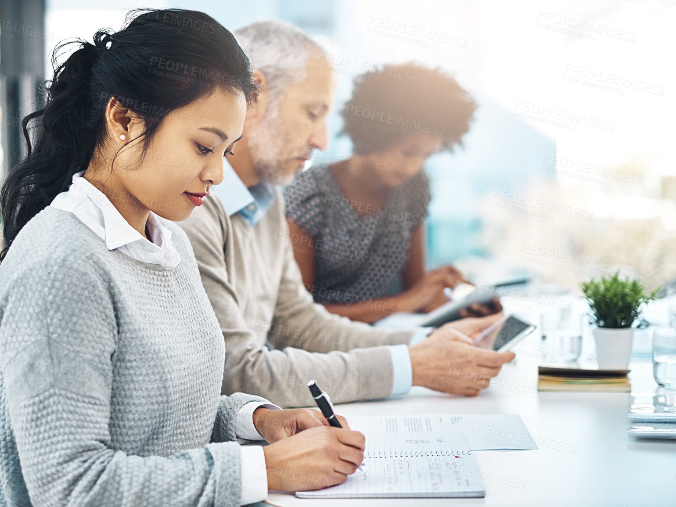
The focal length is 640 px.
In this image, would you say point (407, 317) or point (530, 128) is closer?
point (407, 317)

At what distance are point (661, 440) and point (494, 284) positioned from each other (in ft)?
3.09

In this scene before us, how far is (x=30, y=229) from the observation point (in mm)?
784

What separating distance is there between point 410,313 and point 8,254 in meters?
1.67

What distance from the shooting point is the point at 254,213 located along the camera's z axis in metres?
1.47

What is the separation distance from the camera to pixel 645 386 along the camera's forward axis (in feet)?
4.38

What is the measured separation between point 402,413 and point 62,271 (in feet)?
2.23

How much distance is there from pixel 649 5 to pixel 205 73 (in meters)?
3.39

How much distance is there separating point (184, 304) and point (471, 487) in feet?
1.52

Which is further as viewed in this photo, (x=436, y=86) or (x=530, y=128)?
(x=530, y=128)

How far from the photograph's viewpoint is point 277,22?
5.29ft

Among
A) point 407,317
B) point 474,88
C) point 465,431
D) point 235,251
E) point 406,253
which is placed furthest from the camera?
point 474,88

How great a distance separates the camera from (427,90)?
8.38ft

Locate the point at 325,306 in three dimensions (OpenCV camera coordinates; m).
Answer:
(-0.05, 0.18, 2.26)

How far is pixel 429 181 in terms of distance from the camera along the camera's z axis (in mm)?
2678

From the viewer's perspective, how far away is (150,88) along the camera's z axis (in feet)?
2.74

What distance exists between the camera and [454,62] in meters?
4.04

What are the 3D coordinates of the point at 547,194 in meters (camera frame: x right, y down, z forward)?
(1.28, -0.36, 3.97)

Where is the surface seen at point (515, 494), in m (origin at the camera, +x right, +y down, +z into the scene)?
(0.23, 0.31, 0.82)

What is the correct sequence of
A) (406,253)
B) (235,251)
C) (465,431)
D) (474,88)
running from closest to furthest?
(465,431)
(235,251)
(406,253)
(474,88)

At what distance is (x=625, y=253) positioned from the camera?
3.75m

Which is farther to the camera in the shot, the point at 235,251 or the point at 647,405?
the point at 235,251

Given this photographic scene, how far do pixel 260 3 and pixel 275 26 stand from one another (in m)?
2.63
